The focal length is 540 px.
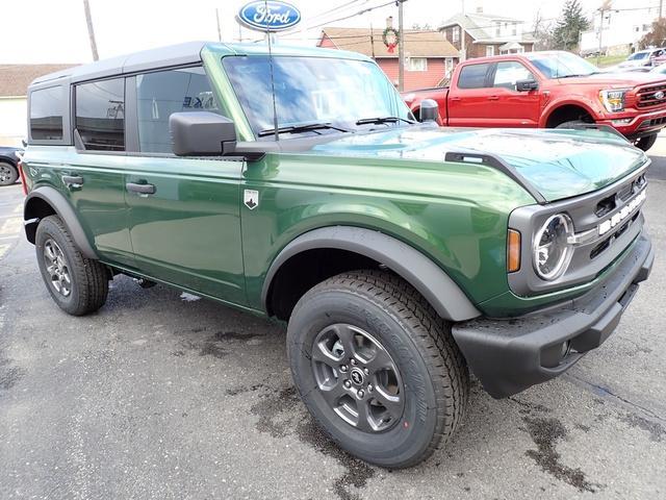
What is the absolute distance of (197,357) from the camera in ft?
11.6

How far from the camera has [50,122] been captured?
4.24 meters

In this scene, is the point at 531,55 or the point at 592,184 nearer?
the point at 592,184

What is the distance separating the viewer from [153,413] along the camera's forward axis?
2926 mm

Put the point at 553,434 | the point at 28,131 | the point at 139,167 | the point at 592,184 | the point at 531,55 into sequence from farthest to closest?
the point at 531,55 → the point at 28,131 → the point at 139,167 → the point at 553,434 → the point at 592,184

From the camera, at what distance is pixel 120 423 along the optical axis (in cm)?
284

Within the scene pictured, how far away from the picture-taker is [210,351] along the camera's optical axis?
3.62 meters

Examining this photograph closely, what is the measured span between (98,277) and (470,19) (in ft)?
221

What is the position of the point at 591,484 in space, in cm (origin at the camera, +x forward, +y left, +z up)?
(221, -106, -96)

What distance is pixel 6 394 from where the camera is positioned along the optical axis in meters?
3.23

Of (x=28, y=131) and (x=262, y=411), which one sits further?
(x=28, y=131)

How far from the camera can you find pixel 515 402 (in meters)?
2.83

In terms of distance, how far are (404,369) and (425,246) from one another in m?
0.50

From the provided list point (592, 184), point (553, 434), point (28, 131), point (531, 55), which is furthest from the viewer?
point (531, 55)

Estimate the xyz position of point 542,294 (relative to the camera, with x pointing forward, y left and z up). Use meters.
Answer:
(1.93, -0.75, -0.16)

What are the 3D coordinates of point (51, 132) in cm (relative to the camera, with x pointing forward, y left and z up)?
(421, 220, 91)

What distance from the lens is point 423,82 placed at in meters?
44.3

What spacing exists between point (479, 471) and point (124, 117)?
2872 mm

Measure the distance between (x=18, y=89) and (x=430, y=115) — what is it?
39.4 m

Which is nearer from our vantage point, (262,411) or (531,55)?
(262,411)

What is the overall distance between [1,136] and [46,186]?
30662mm

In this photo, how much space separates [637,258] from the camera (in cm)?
258

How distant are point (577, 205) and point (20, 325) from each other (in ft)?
13.7
